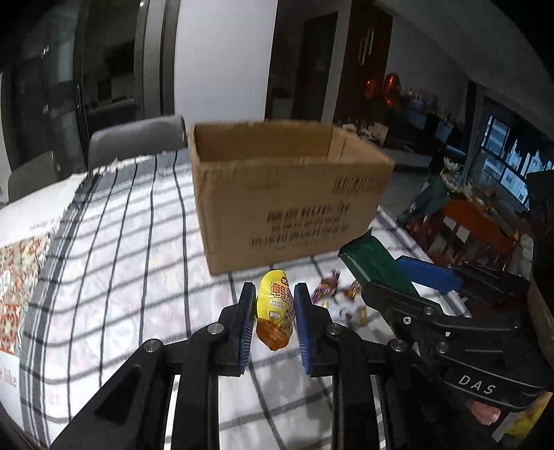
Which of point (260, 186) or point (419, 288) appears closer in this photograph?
point (260, 186)

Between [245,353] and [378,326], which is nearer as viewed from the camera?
[245,353]

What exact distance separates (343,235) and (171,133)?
2.008 ft

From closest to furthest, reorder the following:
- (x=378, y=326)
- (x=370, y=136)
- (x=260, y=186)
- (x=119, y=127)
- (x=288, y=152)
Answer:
(x=260, y=186)
(x=378, y=326)
(x=288, y=152)
(x=119, y=127)
(x=370, y=136)

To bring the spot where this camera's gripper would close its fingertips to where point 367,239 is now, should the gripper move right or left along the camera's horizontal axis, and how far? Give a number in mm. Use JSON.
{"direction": "right", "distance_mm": 71}

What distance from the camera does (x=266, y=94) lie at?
118.3cm

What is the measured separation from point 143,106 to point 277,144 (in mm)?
1480

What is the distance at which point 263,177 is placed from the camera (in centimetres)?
18.1

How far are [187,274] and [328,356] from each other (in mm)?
232

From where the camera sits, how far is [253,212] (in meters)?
0.205

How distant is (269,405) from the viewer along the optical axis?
154 mm

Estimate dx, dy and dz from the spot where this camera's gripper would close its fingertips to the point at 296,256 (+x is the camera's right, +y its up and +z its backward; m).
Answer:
(0.030, 0.006, -0.158)

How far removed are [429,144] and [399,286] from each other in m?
3.869

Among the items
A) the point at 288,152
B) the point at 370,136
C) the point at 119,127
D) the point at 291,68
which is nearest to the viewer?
the point at 288,152

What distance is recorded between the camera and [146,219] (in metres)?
0.329

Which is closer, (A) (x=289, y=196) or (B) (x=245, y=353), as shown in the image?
(B) (x=245, y=353)

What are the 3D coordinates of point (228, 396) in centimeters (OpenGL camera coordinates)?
(-4.4, -15.3, -15.7)

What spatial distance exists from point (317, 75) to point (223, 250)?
3102 millimetres

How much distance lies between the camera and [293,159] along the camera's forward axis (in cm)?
18.2

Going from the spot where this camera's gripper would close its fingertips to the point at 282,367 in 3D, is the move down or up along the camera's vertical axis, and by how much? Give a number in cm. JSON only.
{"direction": "down", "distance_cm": 9.8}

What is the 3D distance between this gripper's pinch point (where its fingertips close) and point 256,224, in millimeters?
101

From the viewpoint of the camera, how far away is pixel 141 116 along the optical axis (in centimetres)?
116.3

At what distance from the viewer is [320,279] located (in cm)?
27.7

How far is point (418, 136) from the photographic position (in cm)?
257.7

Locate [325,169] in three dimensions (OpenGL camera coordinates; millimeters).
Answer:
(49, 64, -196)

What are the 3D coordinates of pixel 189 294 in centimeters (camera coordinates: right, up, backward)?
(-10.3, -7.2, -23.7)

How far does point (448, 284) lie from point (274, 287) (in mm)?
129
